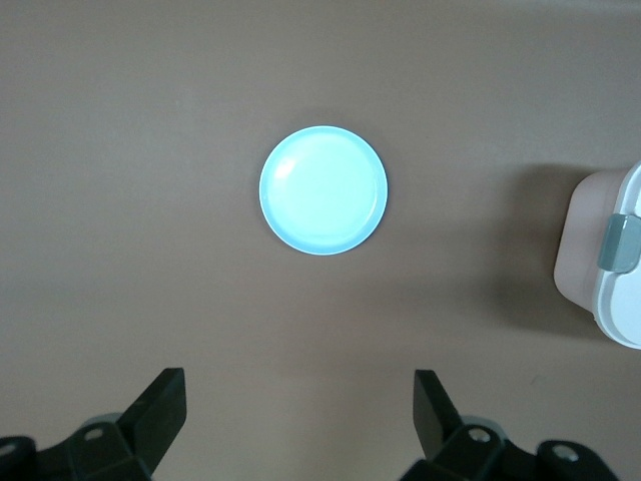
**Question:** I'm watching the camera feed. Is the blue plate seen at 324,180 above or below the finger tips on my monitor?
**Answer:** The blue plate seen at 324,180 appears above the finger tips in the picture.

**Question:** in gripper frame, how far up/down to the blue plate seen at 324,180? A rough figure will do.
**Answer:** You'd move 5 inches up.

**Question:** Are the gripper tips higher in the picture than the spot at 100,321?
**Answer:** No.

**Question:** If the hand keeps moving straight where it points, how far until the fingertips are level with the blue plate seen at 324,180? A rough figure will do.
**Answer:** The blue plate seen at 324,180: 17 inches.

